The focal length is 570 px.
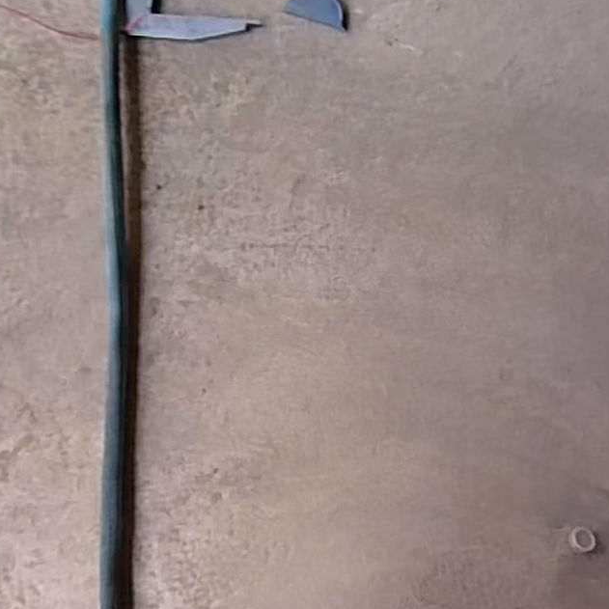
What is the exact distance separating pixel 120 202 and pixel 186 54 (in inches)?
5.96

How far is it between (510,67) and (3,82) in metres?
0.470

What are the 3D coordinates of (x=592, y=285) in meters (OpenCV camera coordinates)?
(0.252, -0.017, 0.499)

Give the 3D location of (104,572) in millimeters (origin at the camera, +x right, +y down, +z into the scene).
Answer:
(-173, 233, 505)

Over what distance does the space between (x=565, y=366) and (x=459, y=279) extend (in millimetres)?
118

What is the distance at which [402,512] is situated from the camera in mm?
512

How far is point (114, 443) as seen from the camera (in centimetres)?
50.9

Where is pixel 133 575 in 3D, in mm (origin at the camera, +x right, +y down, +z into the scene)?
(-153, 243, 521)

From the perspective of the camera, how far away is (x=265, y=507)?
51.9 centimetres

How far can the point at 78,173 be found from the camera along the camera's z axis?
0.543 meters

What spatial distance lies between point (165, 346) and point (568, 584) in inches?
16.21

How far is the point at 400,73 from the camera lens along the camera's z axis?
0.523 m

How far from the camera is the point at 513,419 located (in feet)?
1.660

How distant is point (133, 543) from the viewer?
0.523 meters

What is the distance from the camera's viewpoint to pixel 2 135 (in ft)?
1.789

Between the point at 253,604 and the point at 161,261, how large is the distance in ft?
1.049

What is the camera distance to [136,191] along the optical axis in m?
0.534

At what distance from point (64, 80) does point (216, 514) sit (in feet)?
1.393
